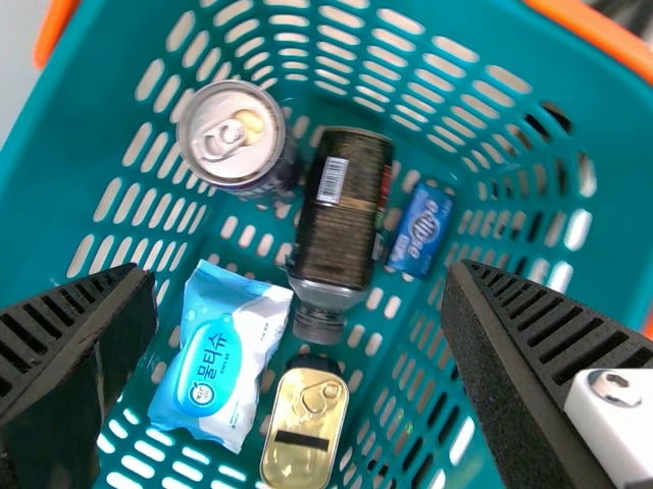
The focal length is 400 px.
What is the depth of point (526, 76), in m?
0.211
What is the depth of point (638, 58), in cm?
17.0
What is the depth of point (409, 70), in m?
0.259
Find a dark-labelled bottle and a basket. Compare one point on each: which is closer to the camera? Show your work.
Dark-labelled bottle: at (337, 219), depth ~ 28.9 cm
Basket: at (103, 97), depth ~ 17.5 cm
Depths: 17.5 < 28.9
Closer: basket
